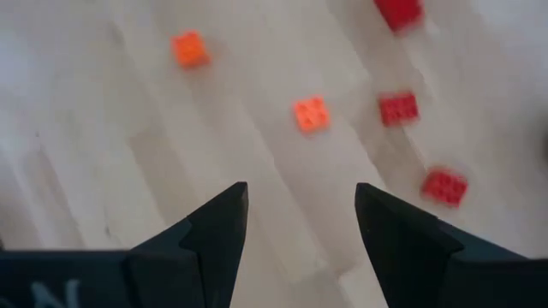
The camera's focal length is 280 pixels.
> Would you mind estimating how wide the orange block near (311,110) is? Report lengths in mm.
36
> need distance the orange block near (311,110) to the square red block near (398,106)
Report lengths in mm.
92
